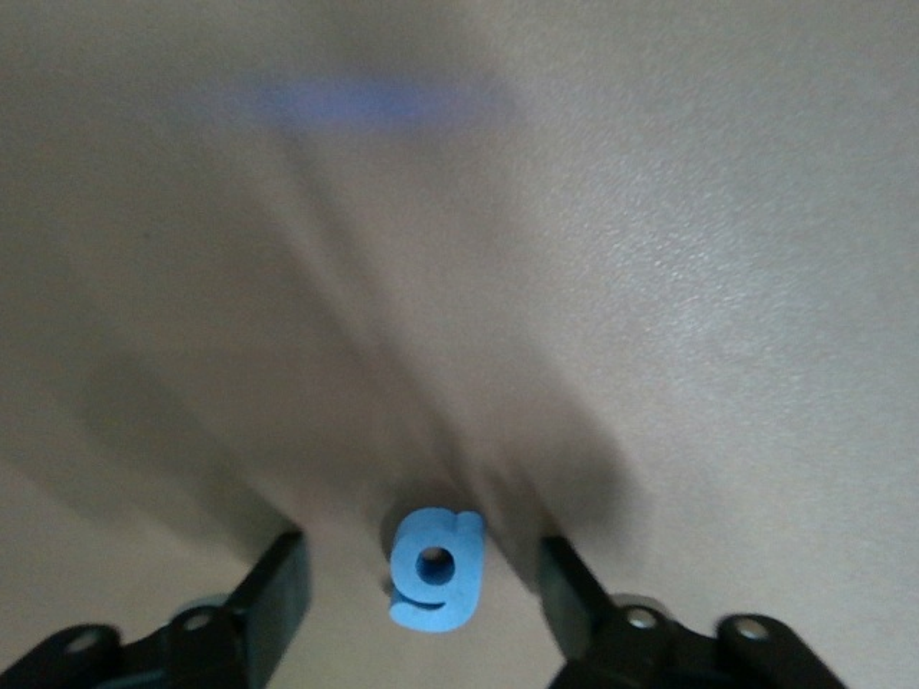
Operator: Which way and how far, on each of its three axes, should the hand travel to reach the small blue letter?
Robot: The small blue letter is 0.005 meters to the right, 0.012 meters up and 0.023 meters back.
